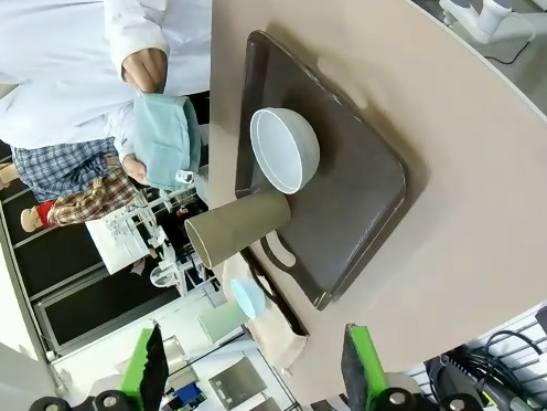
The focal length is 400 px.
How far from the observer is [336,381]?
83.5cm

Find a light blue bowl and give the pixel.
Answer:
(245, 296)

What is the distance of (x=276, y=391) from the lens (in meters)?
4.385

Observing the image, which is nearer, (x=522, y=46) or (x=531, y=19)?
(x=531, y=19)

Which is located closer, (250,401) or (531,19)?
(531,19)

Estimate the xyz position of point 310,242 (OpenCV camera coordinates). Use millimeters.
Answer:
(61, 60, 652)

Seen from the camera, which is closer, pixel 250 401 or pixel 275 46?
pixel 275 46

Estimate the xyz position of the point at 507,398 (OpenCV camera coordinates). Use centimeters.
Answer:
(38.7, 30.2, 51.9)

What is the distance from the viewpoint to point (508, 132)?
0.282 metres

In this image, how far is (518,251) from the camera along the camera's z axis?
31.5cm

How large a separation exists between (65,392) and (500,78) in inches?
196.80

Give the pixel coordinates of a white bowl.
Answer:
(286,150)

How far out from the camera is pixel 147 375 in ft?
0.367

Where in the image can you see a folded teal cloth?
(167, 137)

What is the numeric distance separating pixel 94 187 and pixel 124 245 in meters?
0.981

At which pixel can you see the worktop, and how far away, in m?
(474, 166), 0.326 m

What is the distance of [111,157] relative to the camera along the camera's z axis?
2324 millimetres

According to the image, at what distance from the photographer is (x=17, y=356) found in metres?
3.176

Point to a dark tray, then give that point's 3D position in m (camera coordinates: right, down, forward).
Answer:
(364, 203), at (0.112, -0.003, 0.484)

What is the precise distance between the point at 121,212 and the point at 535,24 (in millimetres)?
3419

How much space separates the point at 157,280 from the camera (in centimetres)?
355.1

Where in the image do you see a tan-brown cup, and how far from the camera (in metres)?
[234, 230], 0.601 metres

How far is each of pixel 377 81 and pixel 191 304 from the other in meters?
4.663
